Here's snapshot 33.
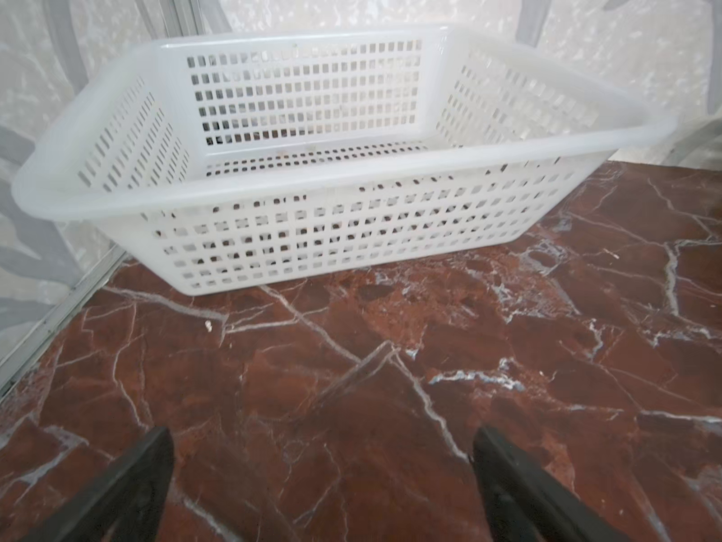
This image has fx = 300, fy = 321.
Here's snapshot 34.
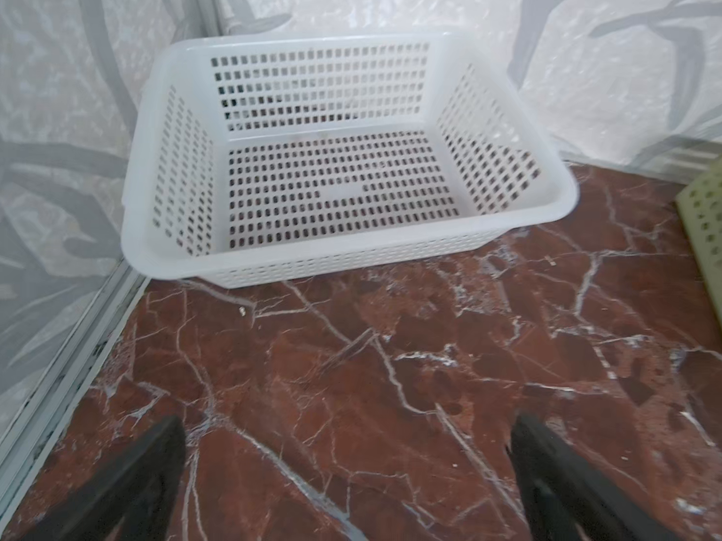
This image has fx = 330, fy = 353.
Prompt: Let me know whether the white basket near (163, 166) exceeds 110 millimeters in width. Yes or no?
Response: Yes

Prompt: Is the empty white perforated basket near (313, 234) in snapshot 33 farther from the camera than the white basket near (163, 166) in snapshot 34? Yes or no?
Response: No

